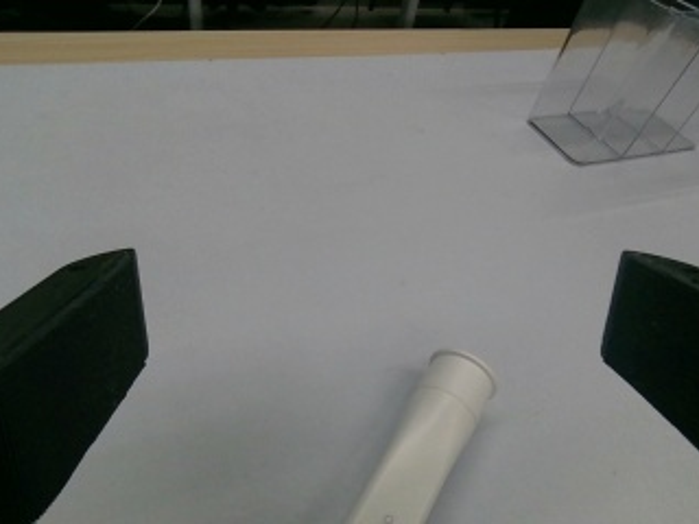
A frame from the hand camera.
Going by depth from the camera, is the spot at column 551, row 282 the nearer one relative to the spot at column 158, row 492? Answer yes or no. no
Which is the closer of the two, the white tube seen at column 427, row 435 or the spot at column 110, row 36? the white tube seen at column 427, row 435
Relative to the spot at column 125, row 75, how far back does the spot at column 278, row 25 sit? about 1.520 m
What's the z-distance of the spot at column 208, row 409 from the camera? about 0.172 m
How far does the camera sit from the spot at column 173, row 186? about 0.249 m
